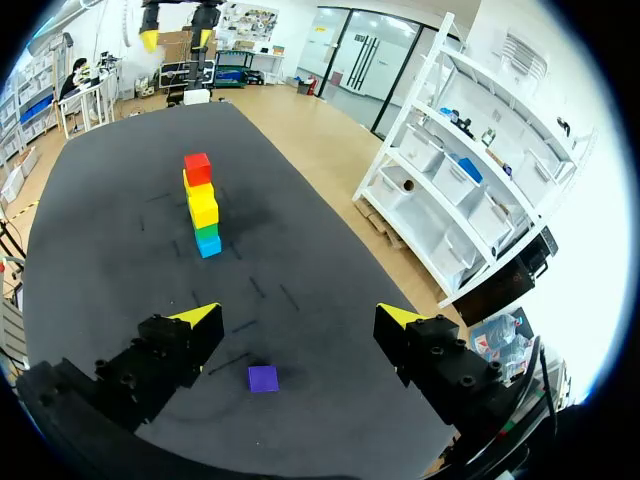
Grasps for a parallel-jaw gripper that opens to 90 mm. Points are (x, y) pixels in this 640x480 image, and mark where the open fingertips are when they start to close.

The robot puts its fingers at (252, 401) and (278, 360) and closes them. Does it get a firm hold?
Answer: Yes

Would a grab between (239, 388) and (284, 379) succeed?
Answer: Yes

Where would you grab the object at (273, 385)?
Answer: [[238, 378], [282, 377]]

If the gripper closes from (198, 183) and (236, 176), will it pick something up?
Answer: No

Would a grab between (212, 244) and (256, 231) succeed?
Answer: No

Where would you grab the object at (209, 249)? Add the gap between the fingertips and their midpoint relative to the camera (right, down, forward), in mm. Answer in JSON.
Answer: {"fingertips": [[179, 191], [219, 183]], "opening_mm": 54, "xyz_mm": [-137, -59, 243]}

